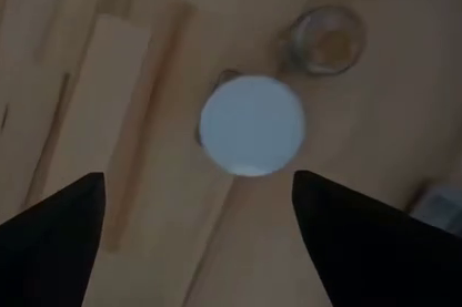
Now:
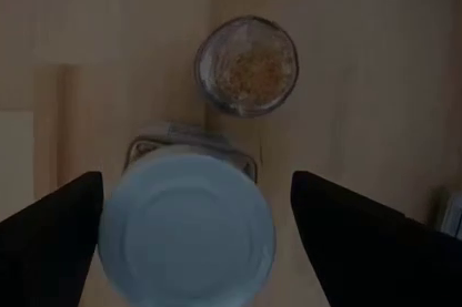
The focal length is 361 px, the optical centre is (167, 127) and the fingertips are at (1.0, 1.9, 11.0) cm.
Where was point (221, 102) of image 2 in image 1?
[302, 58]
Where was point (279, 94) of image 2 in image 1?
[343, 64]
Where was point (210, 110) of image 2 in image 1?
[282, 67]
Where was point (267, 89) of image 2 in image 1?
[338, 56]
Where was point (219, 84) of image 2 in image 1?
[306, 45]
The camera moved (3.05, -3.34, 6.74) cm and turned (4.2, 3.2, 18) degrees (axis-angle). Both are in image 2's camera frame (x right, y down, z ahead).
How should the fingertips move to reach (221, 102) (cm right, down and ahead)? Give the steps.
Match in image 1: (302, 58)
Lens distortion: small
Corrected for the turn = (302, 58) rotated by (-4.2, -3.2, -18) degrees = (255, 52)
Disparity in y = 52 - 102 = -50 px
Pixels from centre = 52 - 127 = -75 px
Depth = (focal length * move down - pixels from centre * move ahead) / disparity = (361 * (-3.34) - (-75) * 6.74) / (-50) = (-1205.74 - (-505.5)) / (-50) = -700.24 / (-50) = 14.0 cm
Right of the camera = (x - centre x) * depth / focal length = (221 - 167) * 14.0 / 361 = 2.1 cm
Down from the camera = (y - centre y) * depth / focal length = (102 - 127) * 14.0 / 361 = -1.0 cm
From the fingertips = (right, down, depth) - fingertips = (2.1, -1.0, 14.0) - (1.0, 1.9, 11.0) = (1.1, -2.9, 3.0) cm
Between the fingers? no
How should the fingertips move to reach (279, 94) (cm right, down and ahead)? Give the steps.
Match in image 1: (343, 64)
Lens distortion: small
Corrected for the turn = (343, 64) rotated by (-4.2, -3.2, -18) degrees = (294, 46)
Disparity in y = 46 - 94 = -48 px
Pixels from centre = 46 - 127 = -81 px
Depth = (focal length * move down - pixels from centre * move ahead) / disparity = (361 * (-3.34) - (-81) * 6.74) / (-48) = (-1205.74 - (-545.94)) / (-48) = -659.8 / (-48) = 13.7 cm
Right of the camera = (x - centre x) * depth / focal length = (279 - 167) * 13.7 / 361 = 4.3 cm
Down from the camera = (y - centre y) * depth / focal length = (94 - 127) * 13.7 / 361 = -1.3 cm
From the fingertips = (right, down, depth) - fingertips = (4.3, -1.3, 13.7) - (1.0, 1.9, 11.0) = (3.3, -3.2, 2.7) cm
Between the fingers? no
